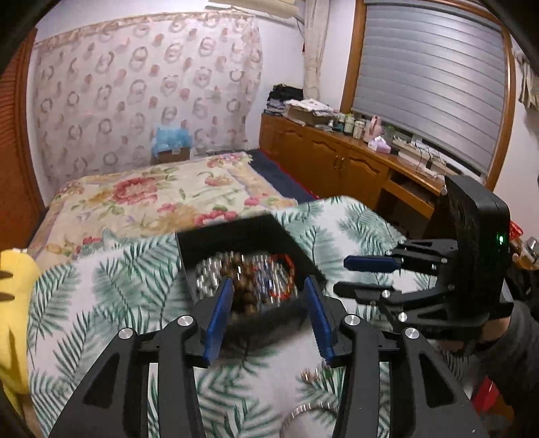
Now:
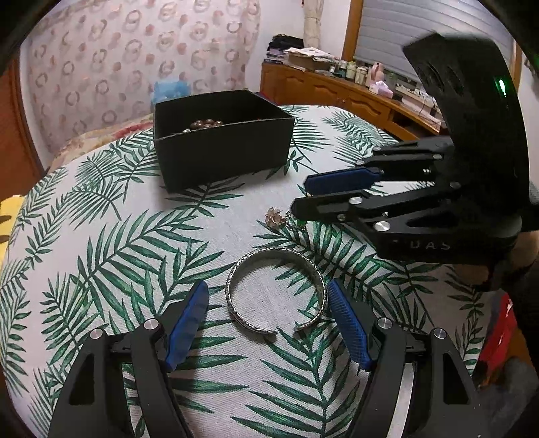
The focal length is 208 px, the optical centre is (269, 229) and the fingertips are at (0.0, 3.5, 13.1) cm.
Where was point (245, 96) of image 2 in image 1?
[263, 222]
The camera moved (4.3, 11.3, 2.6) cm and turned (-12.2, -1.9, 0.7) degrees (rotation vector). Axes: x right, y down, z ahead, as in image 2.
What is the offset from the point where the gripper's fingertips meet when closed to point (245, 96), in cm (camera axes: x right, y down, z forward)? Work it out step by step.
In image 1: (263, 222)
Lens distortion: too large to triangulate
Depth ≈ 23.8 cm
Right of the camera ≈ -3.3 cm
Down from the camera ≈ -18.0 cm
From the fingertips = (right, down, depth) - fingertips = (-3.3, -18.0, 23.8) - (0.0, 3.5, 13.1) = (-3.3, -21.5, 10.7) cm
Is that point where the fingertips would close? no
